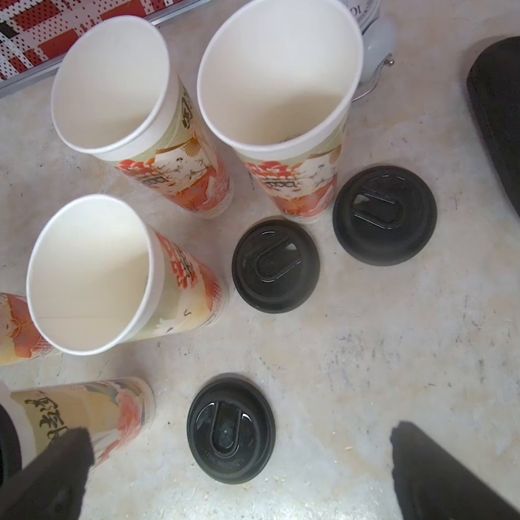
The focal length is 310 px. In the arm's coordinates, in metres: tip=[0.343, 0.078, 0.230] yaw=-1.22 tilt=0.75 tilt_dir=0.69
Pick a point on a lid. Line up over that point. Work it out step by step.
Lid: at (385, 205)
Where the gripper would land: (306, 386)
Offset right in the image ≈ 0.080 m
Offset up in the image ≈ 0.152 m
Image right, in the arm's axes = (cos(yaw), sin(yaw)) = (cos(-1.22), sin(-1.22)) = (0.344, -0.939)
Image up, in the arm's axes = (-sin(yaw), cos(yaw)) = (0.939, 0.344)
Move = offset right × image right + offset up × image up = 0.080 × (0.344, -0.939) + 0.152 × (0.939, 0.344) = (0.170, -0.023) m
Target = tip + move = (0.343, 0.078) + (0.170, -0.023) = (0.513, 0.055) m
Length of the move = √(0.170² + (-0.023)²) = 0.172 m
Lined up before moving (within 0.02 m)? 0.172 ≥ 0.02, so no
